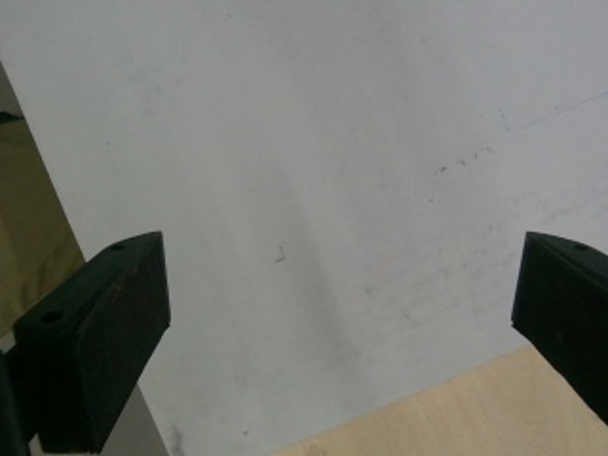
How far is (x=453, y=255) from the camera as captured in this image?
0.815 feet

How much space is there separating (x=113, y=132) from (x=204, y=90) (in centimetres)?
5.5

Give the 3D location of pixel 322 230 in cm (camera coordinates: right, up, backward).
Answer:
(1.0, -0.2, -24.0)

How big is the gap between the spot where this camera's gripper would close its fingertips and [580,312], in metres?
0.057

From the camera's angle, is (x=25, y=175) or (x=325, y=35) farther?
(x=25, y=175)

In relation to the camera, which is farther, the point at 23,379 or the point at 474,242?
the point at 474,242

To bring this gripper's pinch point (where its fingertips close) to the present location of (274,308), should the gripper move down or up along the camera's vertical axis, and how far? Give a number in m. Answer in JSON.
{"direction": "down", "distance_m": 0.041}

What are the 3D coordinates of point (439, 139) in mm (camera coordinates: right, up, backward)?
(80, 52, -243)

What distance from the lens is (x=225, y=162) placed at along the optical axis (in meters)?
0.233

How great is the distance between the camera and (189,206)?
23.2cm

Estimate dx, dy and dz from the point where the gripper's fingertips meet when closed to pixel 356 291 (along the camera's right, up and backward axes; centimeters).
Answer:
(2.3, -3.1, -13.2)

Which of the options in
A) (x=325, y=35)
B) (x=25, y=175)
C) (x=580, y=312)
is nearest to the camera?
(x=580, y=312)

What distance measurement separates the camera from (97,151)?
0.741 feet

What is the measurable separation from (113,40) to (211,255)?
0.129 meters

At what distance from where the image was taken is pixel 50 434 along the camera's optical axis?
0.209ft

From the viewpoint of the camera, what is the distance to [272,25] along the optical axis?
23.0 centimetres

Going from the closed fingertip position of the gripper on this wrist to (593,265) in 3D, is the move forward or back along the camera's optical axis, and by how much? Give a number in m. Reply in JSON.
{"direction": "back", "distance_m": 0.034}

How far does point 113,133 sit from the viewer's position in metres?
0.226

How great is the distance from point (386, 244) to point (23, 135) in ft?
1.082

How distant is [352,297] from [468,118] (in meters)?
0.126

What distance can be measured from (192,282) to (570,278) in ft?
0.636

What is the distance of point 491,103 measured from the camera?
245 millimetres

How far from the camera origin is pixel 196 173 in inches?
9.12

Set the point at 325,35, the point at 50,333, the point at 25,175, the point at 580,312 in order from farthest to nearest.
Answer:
1. the point at 25,175
2. the point at 325,35
3. the point at 580,312
4. the point at 50,333

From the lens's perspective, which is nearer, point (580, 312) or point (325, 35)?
point (580, 312)

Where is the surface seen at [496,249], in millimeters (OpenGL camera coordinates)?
(117, -13, -251)

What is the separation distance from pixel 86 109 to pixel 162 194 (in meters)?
0.062
